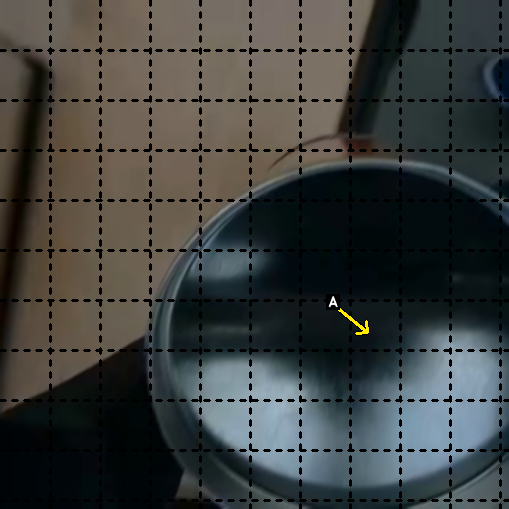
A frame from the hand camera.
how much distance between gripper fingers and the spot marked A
3.1 centimetres.

